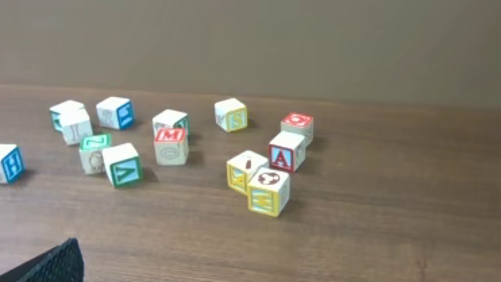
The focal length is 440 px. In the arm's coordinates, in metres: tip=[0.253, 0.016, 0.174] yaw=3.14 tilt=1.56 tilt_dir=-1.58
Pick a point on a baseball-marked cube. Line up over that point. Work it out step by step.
Baseball-marked cube: at (242, 165)
Going straight down, the gripper lands: below the picture
Gap right in the picture ≈ -0.048 m
Gap up in the picture ≈ 0.290 m
Picture right, in the arm's axes = (cos(yaw), sin(yaw)) = (cos(3.14), sin(3.14)) = (-1.000, 0.002)
Picture up, in the arm's axes = (-sin(yaw), cos(yaw)) = (-0.002, -1.000)
Move = gap right · picture right + gap up · picture up = -0.048 · (-1.000, 0.002) + 0.290 · (-0.002, -1.000) = (0.047, -0.290) m
Goal = tip + move = (0.253, 0.016) + (0.047, -0.290) = (0.300, -0.274) m
Distance to move = √(0.047² + (-0.290)²) = 0.294 m
Lined up to begin with (within 0.02 m)? 0.294 ≥ 0.02, so no
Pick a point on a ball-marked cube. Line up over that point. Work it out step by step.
Ball-marked cube: at (269, 182)
Going straight down, the gripper lands: below the picture
Gap right in the picture ≈ -0.021 m
Gap up in the picture ≈ 0.261 m
Picture right, in the arm's axes = (cos(yaw), sin(yaw)) = (cos(3.14), sin(3.14)) = (-1.000, 0.002)
Picture up, in the arm's axes = (-sin(yaw), cos(yaw)) = (-0.002, -1.000)
Move = gap right · picture right + gap up · picture up = -0.021 · (-1.000, 0.002) + 0.261 · (-0.002, -1.000) = (0.020, -0.261) m
Goal = tip + move = (0.253, 0.016) + (0.020, -0.261) = (0.273, -0.245) m
Distance to move = √(0.020² + (-0.261)²) = 0.262 m
Lined up to begin with (within 0.02 m)? 0.262 ≥ 0.02, so no
